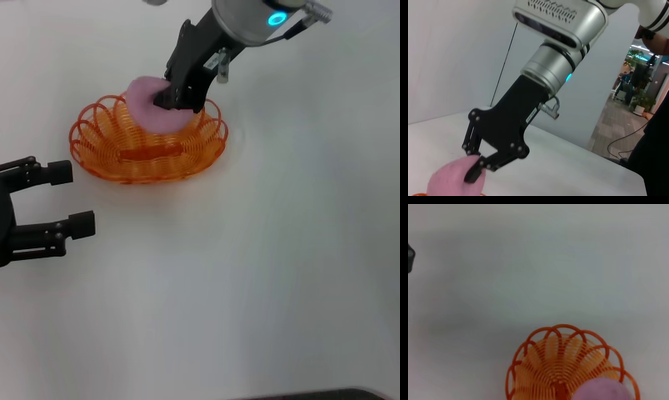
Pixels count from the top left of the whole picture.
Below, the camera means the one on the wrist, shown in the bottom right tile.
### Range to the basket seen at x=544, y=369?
0.278 m

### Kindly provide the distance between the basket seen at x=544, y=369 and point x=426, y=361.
0.125 m

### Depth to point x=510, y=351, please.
0.297 m

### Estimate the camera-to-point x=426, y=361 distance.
0.283 m

